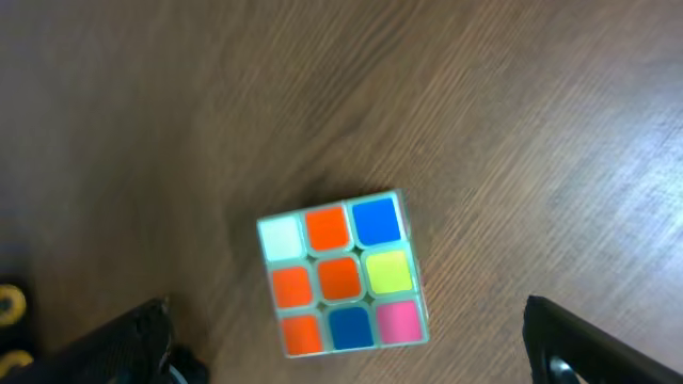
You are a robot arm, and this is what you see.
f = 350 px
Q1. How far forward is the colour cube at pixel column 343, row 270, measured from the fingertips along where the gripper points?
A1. Around 3.2 centimeters

